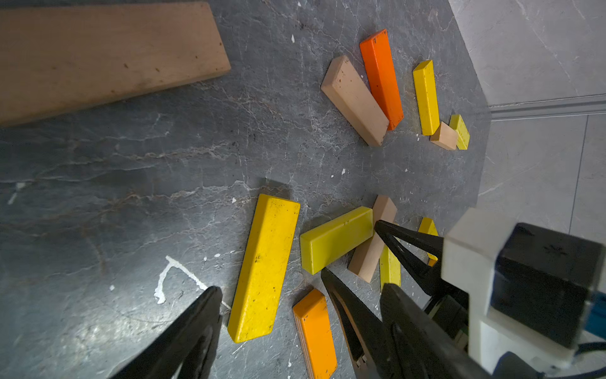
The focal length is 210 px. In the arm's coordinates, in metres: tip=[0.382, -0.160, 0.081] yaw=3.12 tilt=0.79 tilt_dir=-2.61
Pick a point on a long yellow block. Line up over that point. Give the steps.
Long yellow block: pixel (264, 268)
Spot straight below the gripper: (247, 259)
Error right in the image: about 0.010 m
Error up in the image: about -0.008 m
Image right, in the arm's axes = (cos(yaw), sin(yaw)) = (cos(3.12), sin(3.12)) = (-1.000, 0.022)
Image up, in the arm's axes = (-sin(yaw), cos(yaw)) = (-0.022, -1.000)
Move = error right * image right + error up * image up = 0.010 * (-1.000, 0.022) + (-0.008) * (-0.022, -1.000) = (-0.010, 0.008) m
Target = tip + move = (0.382, -0.160) + (-0.010, 0.008) = (0.372, -0.152) m
Length of the move = sqrt((-0.010)^2 + 0.008^2) = 0.013 m
Lined up before the move (within 0.02 m)? 0.013 < 0.02, so yes
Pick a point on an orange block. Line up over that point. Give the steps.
Orange block: pixel (315, 335)
Spot straight below the gripper: (247, 259)
Error right in the image: about 0.062 m
Error up in the image: about -0.082 m
Image right, in the arm's axes = (cos(yaw), sin(yaw)) = (cos(3.12), sin(3.12)) = (-1.000, 0.022)
Image up, in the arm's axes = (-sin(yaw), cos(yaw)) = (-0.022, -1.000)
Move = error right * image right + error up * image up = 0.062 * (-1.000, 0.022) + (-0.082) * (-0.022, -1.000) = (-0.060, 0.083) m
Target = tip + move = (0.382, -0.160) + (-0.060, 0.083) = (0.322, -0.077) m
Length of the move = sqrt((-0.060)^2 + 0.083^2) = 0.102 m
Lined up before the move (within 0.02 m)? 0.102 >= 0.02, so no
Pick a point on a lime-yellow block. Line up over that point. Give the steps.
Lime-yellow block: pixel (336, 239)
Spot straight below the gripper: (247, 259)
Error right in the image: about 0.080 m
Error up in the image: about -0.003 m
Image right, in the arm's axes = (cos(yaw), sin(yaw)) = (cos(3.12), sin(3.12)) = (-1.000, 0.022)
Image up, in the arm's axes = (-sin(yaw), cos(yaw)) = (-0.022, -1.000)
Move = error right * image right + error up * image up = 0.080 * (-1.000, 0.022) + (-0.003) * (-0.022, -1.000) = (-0.080, 0.005) m
Target = tip + move = (0.382, -0.160) + (-0.080, 0.005) = (0.302, -0.155) m
Length of the move = sqrt((-0.080)^2 + 0.005^2) = 0.080 m
Lined up before the move (within 0.02 m)? 0.080 >= 0.02, so no
